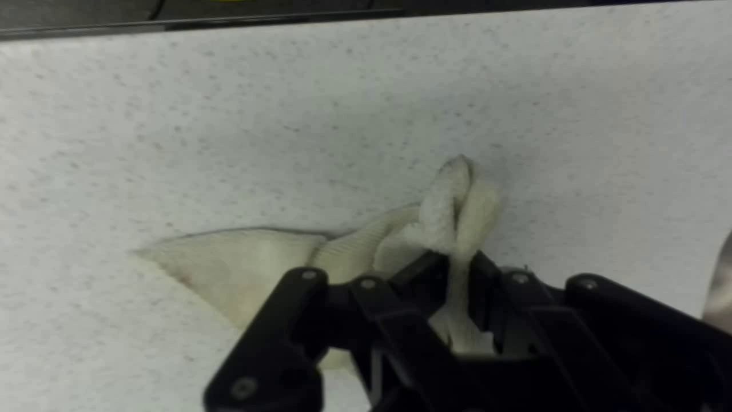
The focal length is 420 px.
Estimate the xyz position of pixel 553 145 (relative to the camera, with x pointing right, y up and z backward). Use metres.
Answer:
(0.109, 0.036, -0.247)

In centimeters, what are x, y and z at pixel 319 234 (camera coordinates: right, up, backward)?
(-2.5, -1.5, -21.8)

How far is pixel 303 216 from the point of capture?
0.212 m

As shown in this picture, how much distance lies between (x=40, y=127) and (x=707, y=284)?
0.469 m

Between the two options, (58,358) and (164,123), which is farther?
(58,358)

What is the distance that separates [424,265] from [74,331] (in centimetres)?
17.0

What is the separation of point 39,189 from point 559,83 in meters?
0.256

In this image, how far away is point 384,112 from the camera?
0.207 m

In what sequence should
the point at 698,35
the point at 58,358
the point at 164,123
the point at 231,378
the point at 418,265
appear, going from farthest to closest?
1. the point at 698,35
2. the point at 58,358
3. the point at 164,123
4. the point at 418,265
5. the point at 231,378

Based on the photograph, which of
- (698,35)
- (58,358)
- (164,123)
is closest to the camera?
(164,123)

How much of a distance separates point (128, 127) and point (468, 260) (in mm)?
148

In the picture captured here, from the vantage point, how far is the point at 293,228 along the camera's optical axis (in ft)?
0.699

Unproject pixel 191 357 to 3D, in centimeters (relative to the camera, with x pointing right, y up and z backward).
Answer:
(-9.2, -7.9, -22.0)

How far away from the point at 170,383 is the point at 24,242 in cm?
9.9

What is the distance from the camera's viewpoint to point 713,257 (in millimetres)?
343

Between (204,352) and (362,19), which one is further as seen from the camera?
(204,352)

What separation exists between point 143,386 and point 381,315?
0.576ft

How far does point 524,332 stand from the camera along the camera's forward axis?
0.110 m

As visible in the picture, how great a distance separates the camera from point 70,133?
0.169 m

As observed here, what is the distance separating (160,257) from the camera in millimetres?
193

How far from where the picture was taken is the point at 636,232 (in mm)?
299

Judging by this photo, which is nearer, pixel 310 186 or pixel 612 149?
pixel 310 186

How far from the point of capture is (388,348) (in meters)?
0.098
